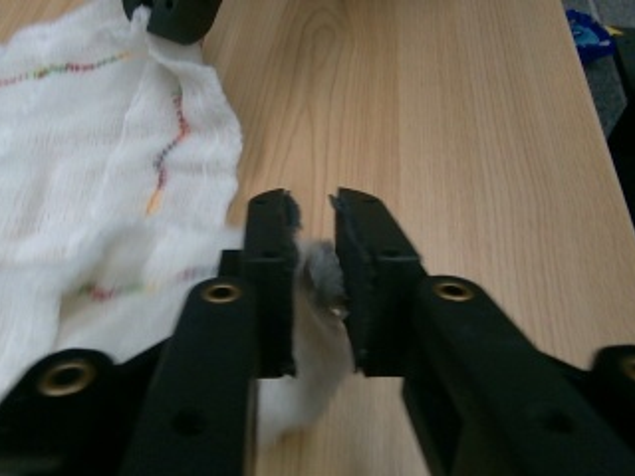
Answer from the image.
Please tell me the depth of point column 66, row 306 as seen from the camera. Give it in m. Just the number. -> 0.125
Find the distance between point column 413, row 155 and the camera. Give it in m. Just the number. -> 0.172
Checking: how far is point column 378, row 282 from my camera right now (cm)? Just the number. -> 7.9
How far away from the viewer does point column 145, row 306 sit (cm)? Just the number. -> 12.5
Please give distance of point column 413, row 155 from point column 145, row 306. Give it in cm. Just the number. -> 11.3
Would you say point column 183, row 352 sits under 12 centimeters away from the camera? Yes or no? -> Yes.
